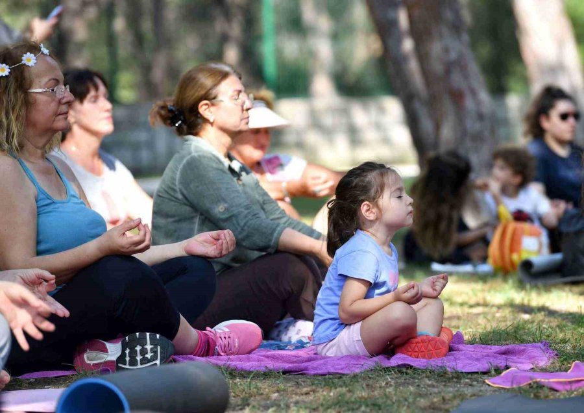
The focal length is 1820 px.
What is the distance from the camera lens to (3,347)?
572 centimetres

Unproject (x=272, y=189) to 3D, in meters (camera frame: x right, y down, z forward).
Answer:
(-0.12, -0.11, 11.56)

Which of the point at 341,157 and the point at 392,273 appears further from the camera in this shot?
the point at 341,157

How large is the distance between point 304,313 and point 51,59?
2.31m

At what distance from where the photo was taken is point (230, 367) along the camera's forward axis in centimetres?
769

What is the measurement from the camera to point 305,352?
837 centimetres

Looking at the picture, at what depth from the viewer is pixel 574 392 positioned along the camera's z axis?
652 centimetres

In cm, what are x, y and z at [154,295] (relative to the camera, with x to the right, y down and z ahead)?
(-56, 36, 739)

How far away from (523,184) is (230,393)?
9946 mm

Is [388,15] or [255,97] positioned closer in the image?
[255,97]

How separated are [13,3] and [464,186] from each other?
43.4 meters

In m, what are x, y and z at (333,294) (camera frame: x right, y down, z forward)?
(0.18, 0.39, 8.09)

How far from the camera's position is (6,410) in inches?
243

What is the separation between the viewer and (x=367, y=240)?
8.00 meters

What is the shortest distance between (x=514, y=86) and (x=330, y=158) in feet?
107

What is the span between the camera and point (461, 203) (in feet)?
51.5

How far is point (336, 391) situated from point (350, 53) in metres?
43.2

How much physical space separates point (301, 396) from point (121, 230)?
100 centimetres

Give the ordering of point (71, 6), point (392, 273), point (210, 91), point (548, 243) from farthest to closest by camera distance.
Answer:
point (71, 6) > point (548, 243) > point (210, 91) > point (392, 273)

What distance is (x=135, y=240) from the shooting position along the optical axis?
7.22 m

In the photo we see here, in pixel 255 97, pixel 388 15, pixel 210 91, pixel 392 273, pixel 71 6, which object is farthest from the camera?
pixel 71 6

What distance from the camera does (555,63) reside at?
23547 mm

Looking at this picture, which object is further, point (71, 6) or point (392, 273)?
point (71, 6)
